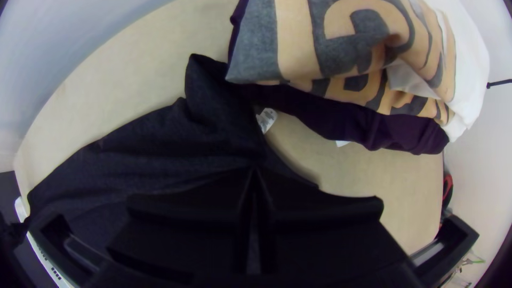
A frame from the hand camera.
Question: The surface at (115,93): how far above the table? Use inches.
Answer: 0.0 in

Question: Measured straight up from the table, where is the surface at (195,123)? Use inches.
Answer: 0.9 in

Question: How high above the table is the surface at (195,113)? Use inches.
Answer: 1.0 in

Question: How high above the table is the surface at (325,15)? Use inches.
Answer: 5.3 in

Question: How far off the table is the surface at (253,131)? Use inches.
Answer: 1.0 in

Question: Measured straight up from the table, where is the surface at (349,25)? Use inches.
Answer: 5.6 in

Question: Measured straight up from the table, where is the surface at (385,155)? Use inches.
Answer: 0.0 in

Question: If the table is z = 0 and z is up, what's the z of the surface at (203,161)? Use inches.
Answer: 0.8 in

